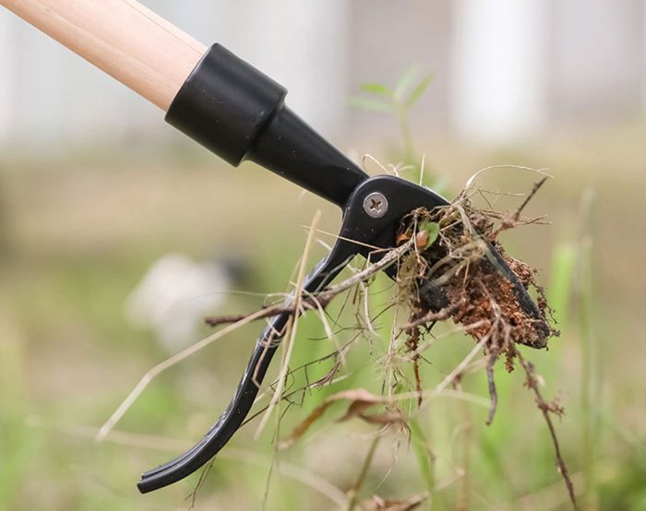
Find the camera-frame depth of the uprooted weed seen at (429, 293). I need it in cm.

roughly 50.4cm

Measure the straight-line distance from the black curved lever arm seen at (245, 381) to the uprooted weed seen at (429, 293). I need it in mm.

roughly 83mm

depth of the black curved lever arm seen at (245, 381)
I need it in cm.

roughly 49.0cm

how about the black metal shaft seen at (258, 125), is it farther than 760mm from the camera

no

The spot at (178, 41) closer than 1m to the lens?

yes

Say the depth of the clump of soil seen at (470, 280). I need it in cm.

roughly 49.9cm

